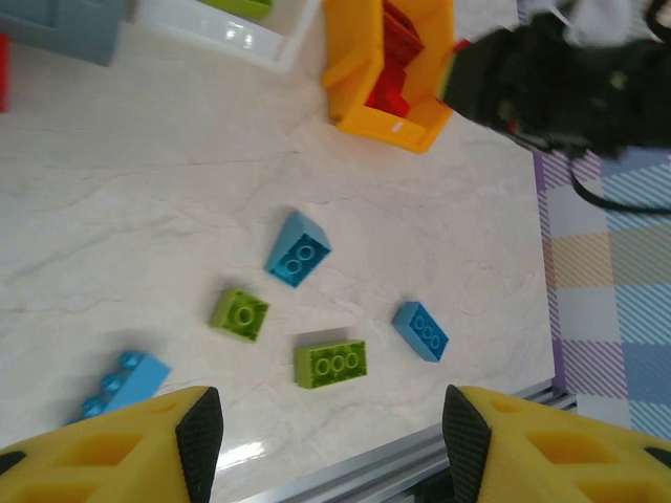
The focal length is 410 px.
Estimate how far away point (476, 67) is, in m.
0.28
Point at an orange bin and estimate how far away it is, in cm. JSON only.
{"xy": [354, 41], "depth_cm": 36.7}
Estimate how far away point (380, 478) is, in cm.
39.6
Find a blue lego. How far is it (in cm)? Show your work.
Position in the image: (413, 322)
Edges: (400, 307), (442, 355)
Size in the image = √((442 - 400)² + (355 - 307)²) = 64 px
Real size ≈ 6.9 cm
Distance = focal length · real size / size in the image = 410 · 6.9 / 64 = 44.2 cm
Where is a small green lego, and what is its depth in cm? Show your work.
Position in the image: (329, 364)
Edges: (327, 345), (333, 383)
Size in the image = √((333 - 327)² + (383 - 345)²) = 38 px
Real size ≈ 3.3 cm
Distance = focal length · real size / size in the image = 410 · 3.3 / 38 = 35.6 cm
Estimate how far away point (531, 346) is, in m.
0.61
